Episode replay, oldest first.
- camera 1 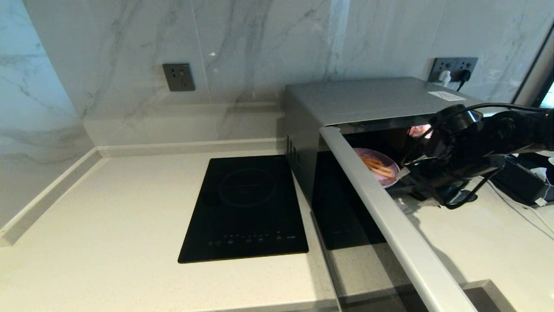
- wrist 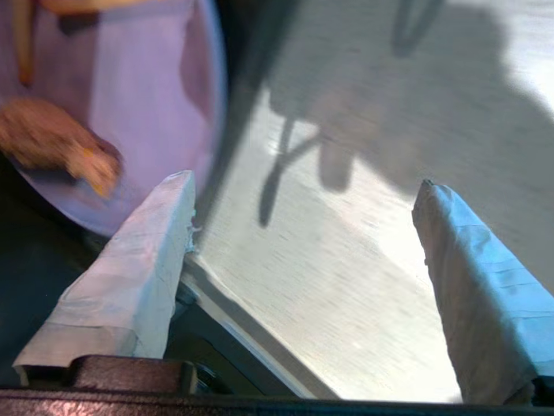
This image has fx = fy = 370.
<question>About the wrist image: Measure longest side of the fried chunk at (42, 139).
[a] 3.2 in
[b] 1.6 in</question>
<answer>[a] 3.2 in</answer>
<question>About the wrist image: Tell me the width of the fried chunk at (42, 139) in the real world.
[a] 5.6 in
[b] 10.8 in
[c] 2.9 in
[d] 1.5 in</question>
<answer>[d] 1.5 in</answer>
